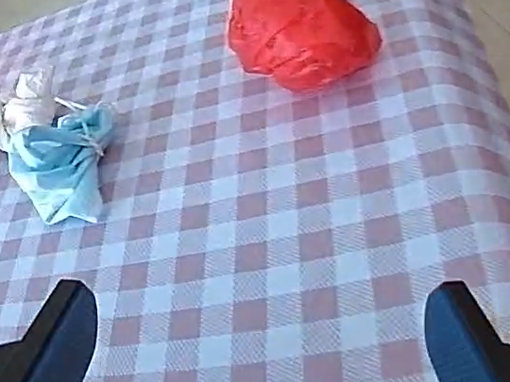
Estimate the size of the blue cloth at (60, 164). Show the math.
Physical size ≈ 5.6 cm
Edge pixels: (60, 119), (62, 219)
Apparent size = √((62 − 60)² + (219 − 119)²) = 100 px
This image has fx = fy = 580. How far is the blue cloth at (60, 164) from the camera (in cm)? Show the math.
Distance from the camera = focal length × physical size / apparent size = 580 × 5.6 / 100 = 32.5 cm
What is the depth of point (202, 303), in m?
0.24
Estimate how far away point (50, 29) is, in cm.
49.9
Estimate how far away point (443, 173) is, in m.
0.24
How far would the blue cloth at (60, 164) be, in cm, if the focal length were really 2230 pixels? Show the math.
Distance from the camera = focal length × physical size / apparent size = 2230 × 5.6 / 100 = 124.9 cm
